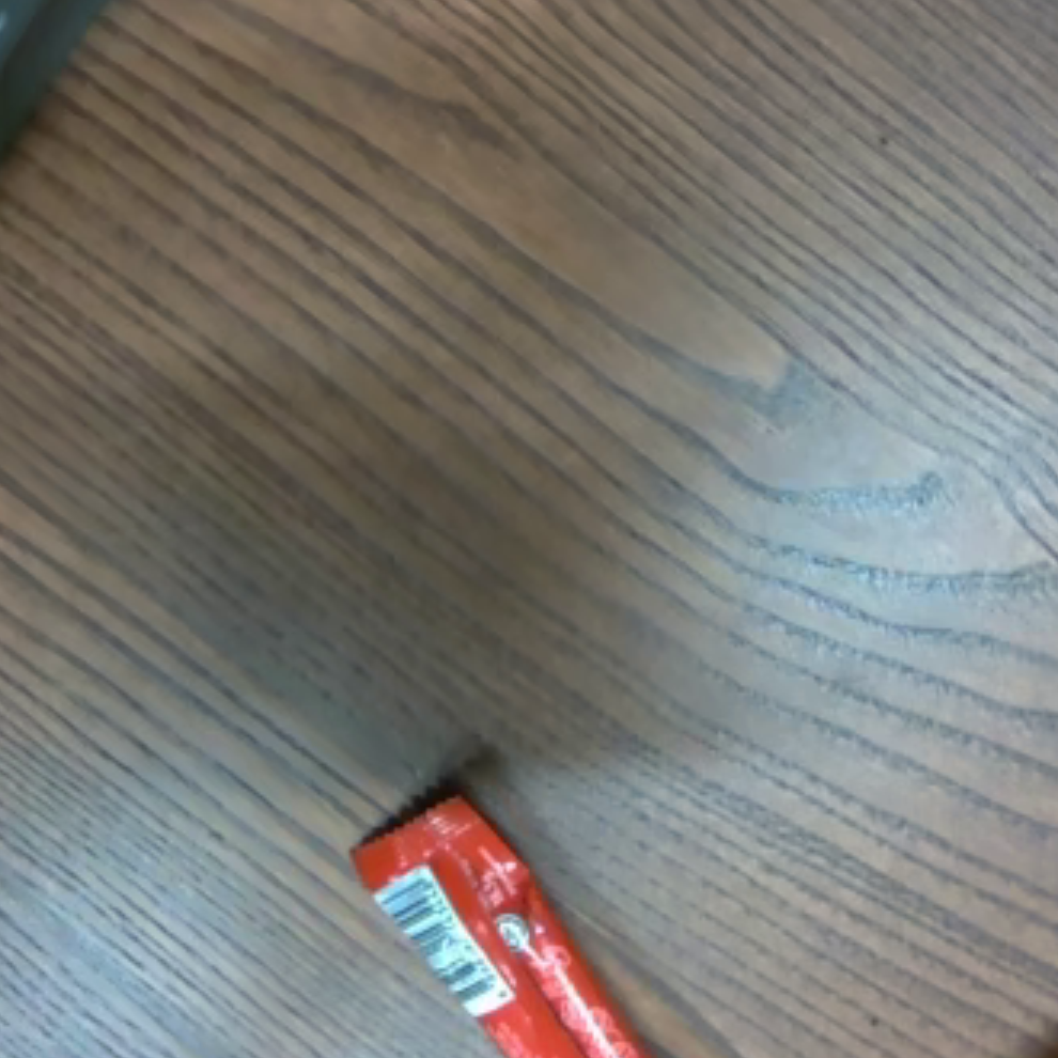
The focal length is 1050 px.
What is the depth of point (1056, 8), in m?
0.20
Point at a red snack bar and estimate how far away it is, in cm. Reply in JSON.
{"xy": [444, 873], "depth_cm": 21.5}
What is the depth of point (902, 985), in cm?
22.2
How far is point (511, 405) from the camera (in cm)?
21.6
